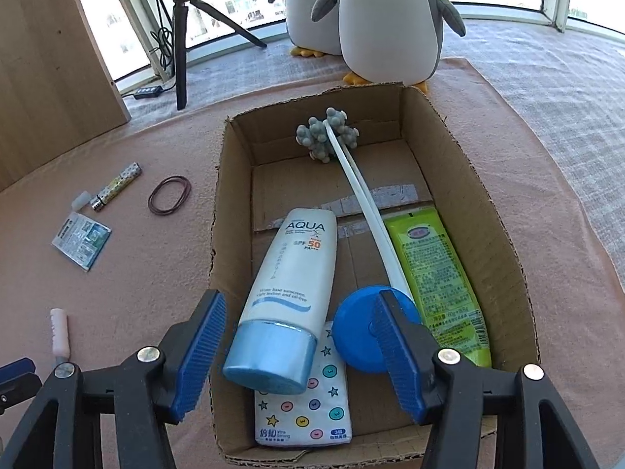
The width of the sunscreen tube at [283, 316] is 44 mm.
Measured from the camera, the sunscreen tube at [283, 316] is 148 mm away.
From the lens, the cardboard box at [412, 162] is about 259 mm away.
